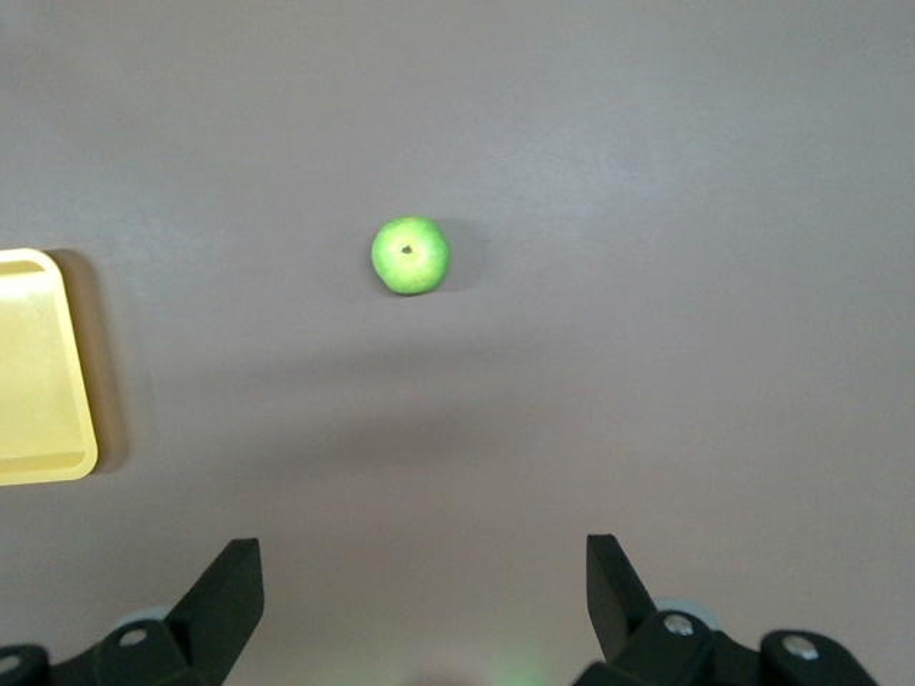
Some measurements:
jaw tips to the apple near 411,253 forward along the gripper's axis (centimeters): 38.0
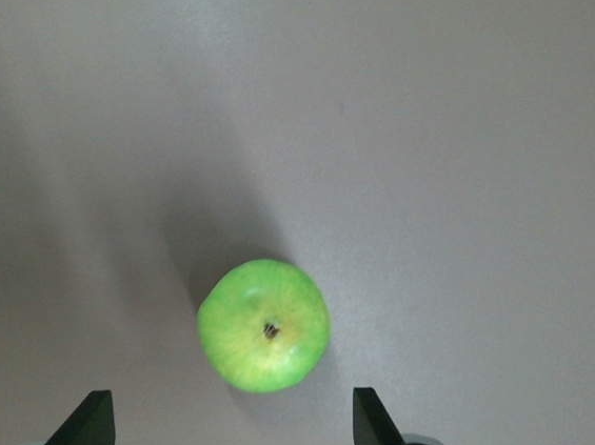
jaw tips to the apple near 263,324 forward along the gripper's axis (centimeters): 5.4
